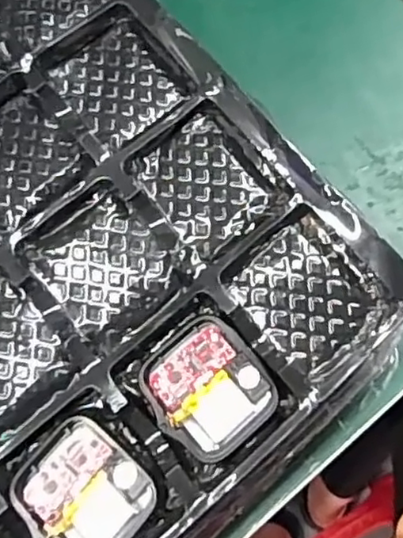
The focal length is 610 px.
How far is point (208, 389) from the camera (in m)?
0.213
